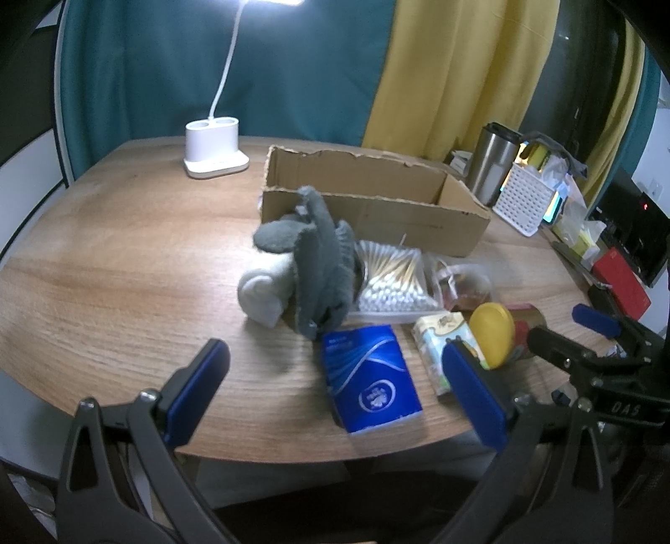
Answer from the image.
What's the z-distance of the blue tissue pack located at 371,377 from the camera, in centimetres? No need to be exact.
16

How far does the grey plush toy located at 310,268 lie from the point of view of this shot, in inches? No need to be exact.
6

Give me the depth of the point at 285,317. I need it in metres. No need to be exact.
0.20

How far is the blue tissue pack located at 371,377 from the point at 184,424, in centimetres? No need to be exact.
12

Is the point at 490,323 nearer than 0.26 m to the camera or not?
Yep.

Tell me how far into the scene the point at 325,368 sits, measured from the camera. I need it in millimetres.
164

